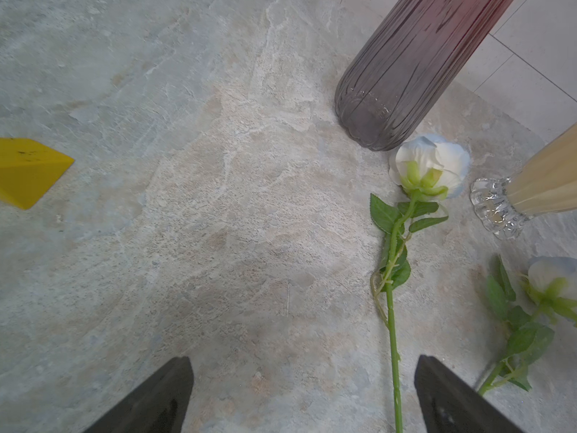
Prompt: How far ahead of your fingertips is the yellow block, counting only the way the gripper faces?
Response: 6.7 cm

Prompt: What's the planar correction from the current tool axis to the yellow block?
Response: left 15.7 cm; up 4.9 cm

